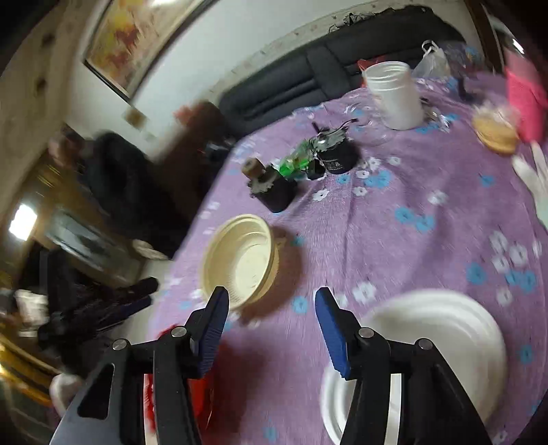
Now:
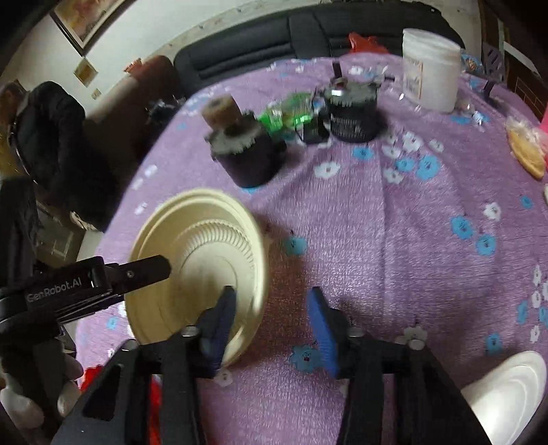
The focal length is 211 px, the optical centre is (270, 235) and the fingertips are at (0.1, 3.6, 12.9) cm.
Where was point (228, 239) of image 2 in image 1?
[263, 242]
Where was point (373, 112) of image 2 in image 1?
[347, 148]
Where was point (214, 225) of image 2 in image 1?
[255, 234]
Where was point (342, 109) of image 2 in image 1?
[324, 153]
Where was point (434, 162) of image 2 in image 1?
[387, 175]
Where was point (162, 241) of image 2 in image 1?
[224, 249]
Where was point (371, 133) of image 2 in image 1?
[350, 163]
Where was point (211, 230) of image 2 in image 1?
[254, 238]
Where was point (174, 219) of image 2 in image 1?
[231, 233]
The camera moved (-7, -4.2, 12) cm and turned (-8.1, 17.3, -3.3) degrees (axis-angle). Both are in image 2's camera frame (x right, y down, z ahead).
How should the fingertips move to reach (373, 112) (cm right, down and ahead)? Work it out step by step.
Same point in image 1: (347, 148)
Lens distortion: too large to triangulate
Depth by eye ≈ 16.8 cm
Right of the camera ≈ 10.5 cm
Down from the camera ≈ -12.6 cm
Offset = (right, down, depth) - fingertips = (10.5, -12.6, 16.8) - (0.1, 3.6, 12.9) = (10.4, -16.2, 3.9) cm
If I closed now, would that point be between the fingertips? no
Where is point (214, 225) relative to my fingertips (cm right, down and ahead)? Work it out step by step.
Same point in image 1: (255, 234)
Lens distortion: small
Corrected for the turn = (255, 234) rotated by (8.1, -17.3, 3.3) degrees = (188, 200)
Disparity in x = 188 - 214 = -26 px
Pixels from centre = 188 - 270 = -82 px
Depth = (focal length · move right - pixels from centre · move ahead) / disparity = (211 · (-7) - (-82) · 12) / (-26) = (-1477 - (-984)) / (-26) = -493 / (-26) = 19.0 cm
Right of the camera ≈ -5.3 cm
Down from the camera ≈ -1.0 cm
Offset = (right, down, depth) - fingertips = (-5.3, -1.0, 19.0) - (0.1, 3.6, 12.9) = (-5.4, -4.6, 6.1) cm
If I closed now, would that point be between the fingertips? no
